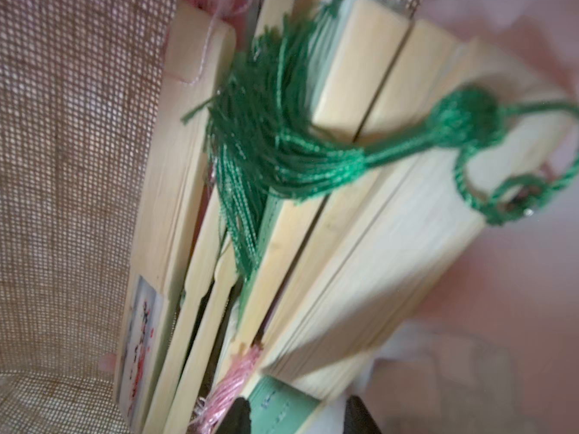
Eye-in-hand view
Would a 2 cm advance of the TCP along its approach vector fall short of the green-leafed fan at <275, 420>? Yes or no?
no
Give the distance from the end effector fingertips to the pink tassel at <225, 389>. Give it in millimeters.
35 mm
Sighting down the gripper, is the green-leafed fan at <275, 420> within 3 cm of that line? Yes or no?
yes
